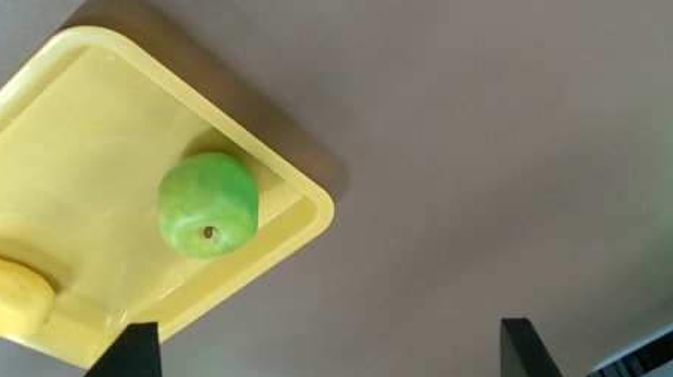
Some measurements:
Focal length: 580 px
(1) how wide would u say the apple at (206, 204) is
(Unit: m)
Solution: 0.074 meters
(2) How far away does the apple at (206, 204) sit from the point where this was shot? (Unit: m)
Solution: 0.421 meters
